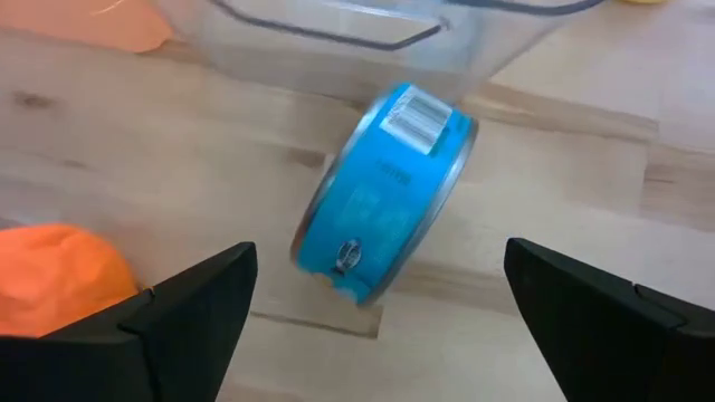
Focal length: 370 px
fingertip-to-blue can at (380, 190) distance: 0.8 inches.
